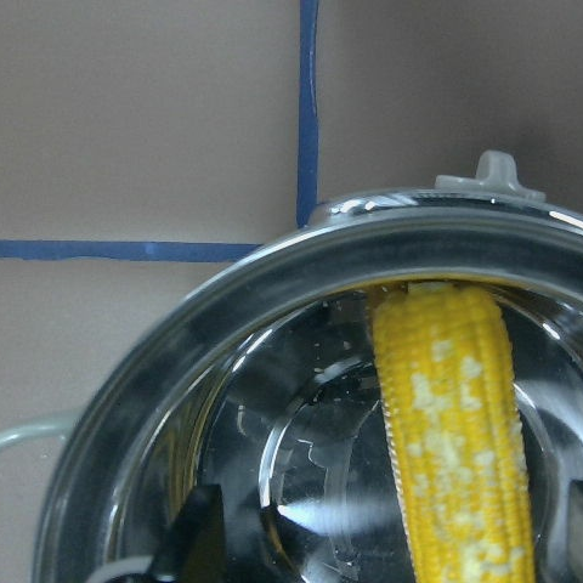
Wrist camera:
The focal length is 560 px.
pointing at the corn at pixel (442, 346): required horizontal and vertical move
In millimetres, please. Tell me briefly.
The move is 21 mm right and 35 mm up.
